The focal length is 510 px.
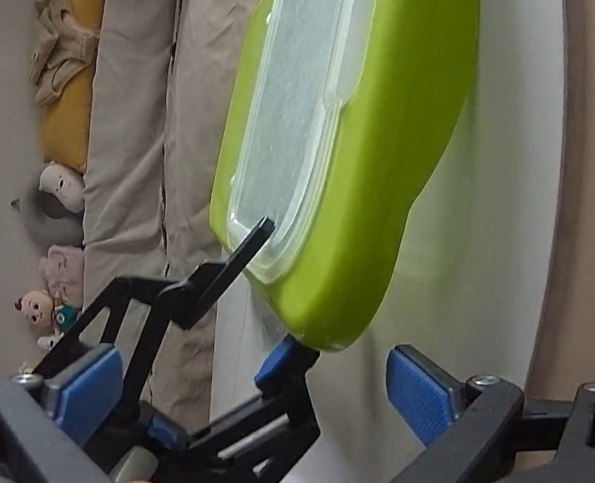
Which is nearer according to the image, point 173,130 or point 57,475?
point 57,475

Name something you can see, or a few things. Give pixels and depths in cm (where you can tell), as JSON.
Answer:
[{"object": "box", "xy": [388, 112], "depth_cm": 15.7}, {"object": "white table", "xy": [513, 78]}]

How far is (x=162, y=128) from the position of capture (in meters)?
1.586

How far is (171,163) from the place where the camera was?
113.5 centimetres

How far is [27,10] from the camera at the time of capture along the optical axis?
5.299 feet

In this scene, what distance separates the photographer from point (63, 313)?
177.8 centimetres

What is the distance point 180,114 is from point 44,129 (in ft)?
2.845

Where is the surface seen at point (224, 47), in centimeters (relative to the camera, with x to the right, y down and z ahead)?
(-14.6, -40.1, 100.5)

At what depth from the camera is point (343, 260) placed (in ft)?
0.555

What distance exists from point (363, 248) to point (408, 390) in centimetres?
6.2

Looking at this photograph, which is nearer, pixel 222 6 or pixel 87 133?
pixel 222 6

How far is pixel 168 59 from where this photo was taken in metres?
1.543

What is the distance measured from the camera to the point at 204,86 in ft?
3.359

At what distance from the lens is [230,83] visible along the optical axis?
3.341 feet

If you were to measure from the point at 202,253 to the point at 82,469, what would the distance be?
1.041m

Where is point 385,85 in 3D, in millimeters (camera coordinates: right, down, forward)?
(28, -49, 156)

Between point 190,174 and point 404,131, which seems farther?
point 190,174

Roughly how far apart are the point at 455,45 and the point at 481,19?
0.047 ft
